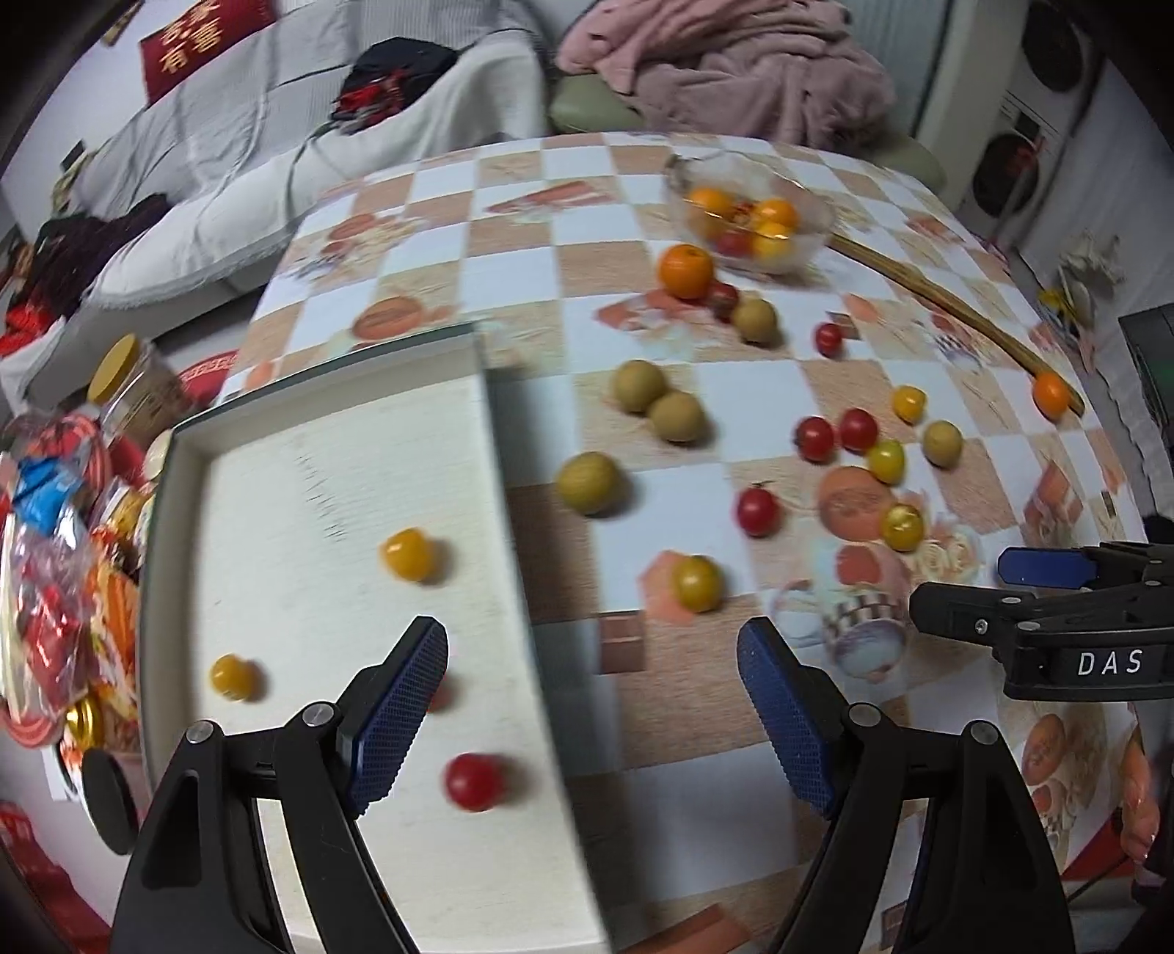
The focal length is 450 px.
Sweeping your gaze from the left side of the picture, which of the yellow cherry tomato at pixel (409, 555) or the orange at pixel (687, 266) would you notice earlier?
the yellow cherry tomato
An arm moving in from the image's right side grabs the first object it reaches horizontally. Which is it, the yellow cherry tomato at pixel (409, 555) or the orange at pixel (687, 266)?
the orange
